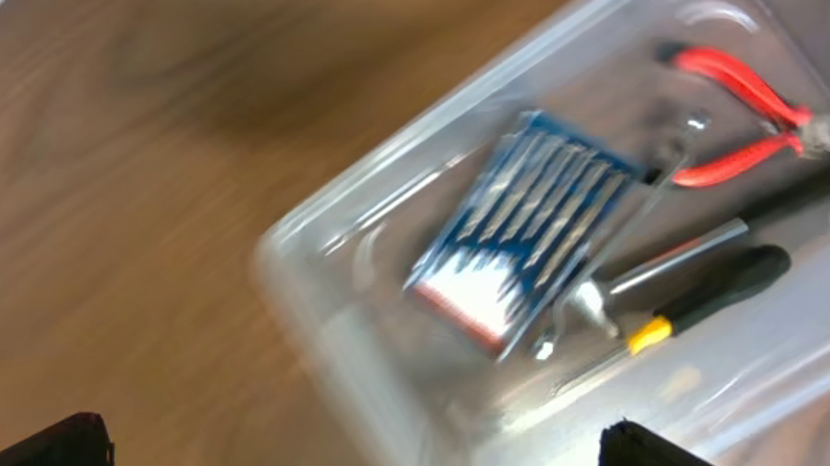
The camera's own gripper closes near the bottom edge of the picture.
**Are the jaws nearer the black-and-yellow screwdriver or the pliers? Reply in plain English.**
Given the black-and-yellow screwdriver and the pliers, the closer one to the gripper is the black-and-yellow screwdriver.

